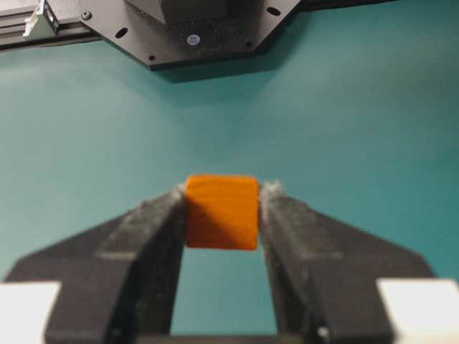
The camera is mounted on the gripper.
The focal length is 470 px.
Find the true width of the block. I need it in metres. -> 0.022m
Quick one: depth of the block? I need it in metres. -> 0.147m
